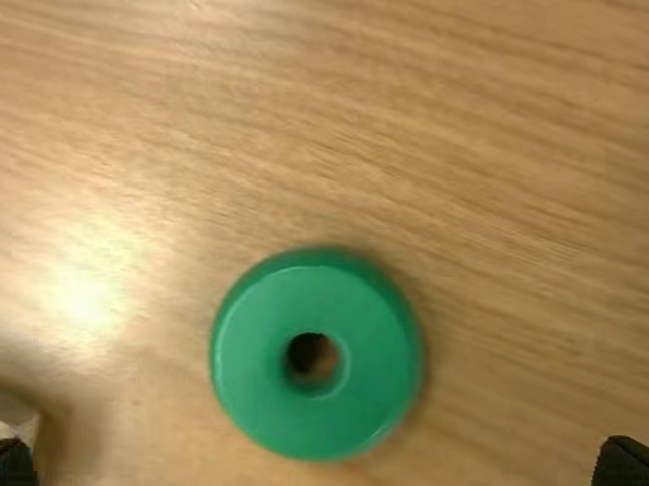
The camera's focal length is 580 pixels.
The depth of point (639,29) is 16.1 centimeters.
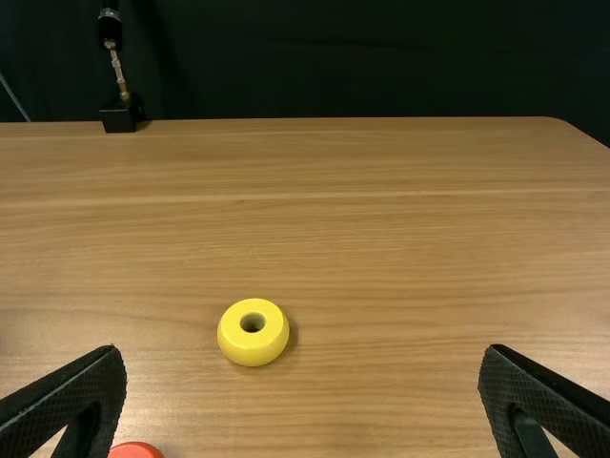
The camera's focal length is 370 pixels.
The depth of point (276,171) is 45.7 centimeters.
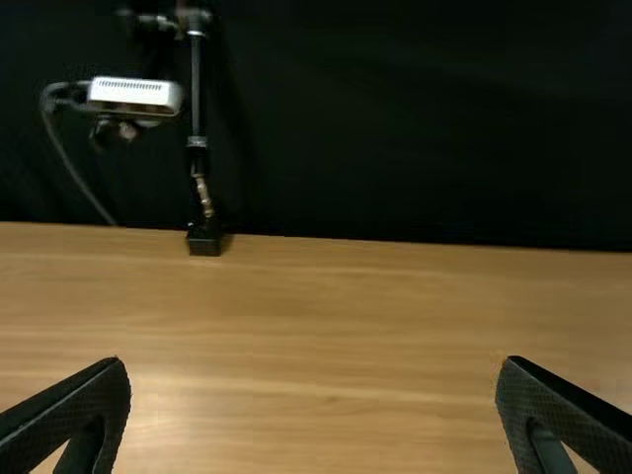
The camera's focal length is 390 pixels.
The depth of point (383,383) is 42.7 centimeters.
